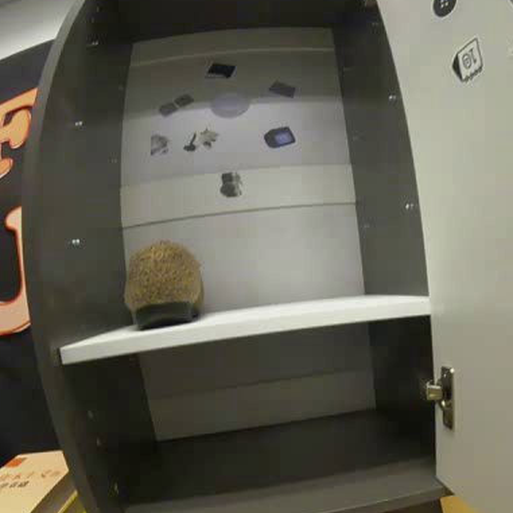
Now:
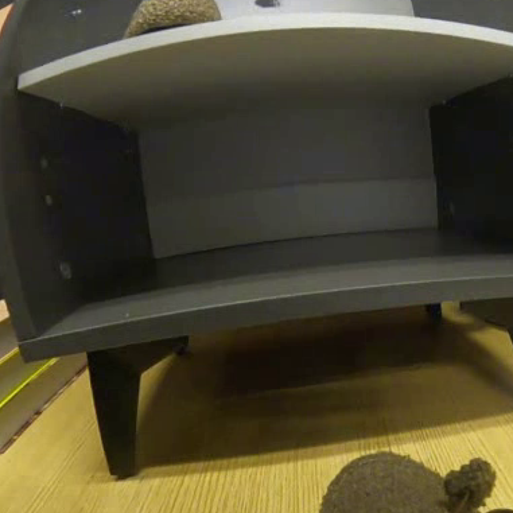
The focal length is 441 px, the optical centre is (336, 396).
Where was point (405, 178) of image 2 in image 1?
[349, 370]
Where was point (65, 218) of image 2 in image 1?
[109, 446]
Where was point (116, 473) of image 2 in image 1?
out of view
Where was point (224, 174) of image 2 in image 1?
[208, 374]
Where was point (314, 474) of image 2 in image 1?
out of view
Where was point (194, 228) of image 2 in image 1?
[188, 416]
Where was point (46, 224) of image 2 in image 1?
[101, 457]
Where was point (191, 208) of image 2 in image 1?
[185, 400]
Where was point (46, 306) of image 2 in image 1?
out of view
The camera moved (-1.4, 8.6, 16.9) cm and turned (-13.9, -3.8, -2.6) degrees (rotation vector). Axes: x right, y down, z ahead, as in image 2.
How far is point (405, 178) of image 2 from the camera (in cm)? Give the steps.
Match in image 1: (349, 370)
Lens distortion: too large to triangulate
Depth by eye ~ 42.6 cm
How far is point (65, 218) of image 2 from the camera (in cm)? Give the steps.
Match in image 1: (109, 446)
Lens distortion: too large to triangulate
Depth by eye ~ 23.0 cm
